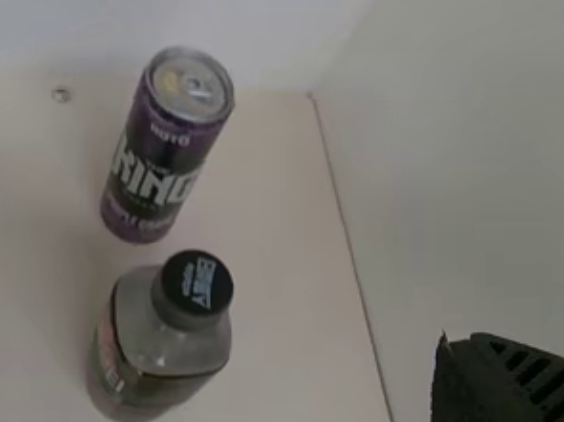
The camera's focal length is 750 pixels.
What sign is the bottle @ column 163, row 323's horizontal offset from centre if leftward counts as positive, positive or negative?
Positive

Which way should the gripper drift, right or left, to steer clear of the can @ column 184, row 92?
Right

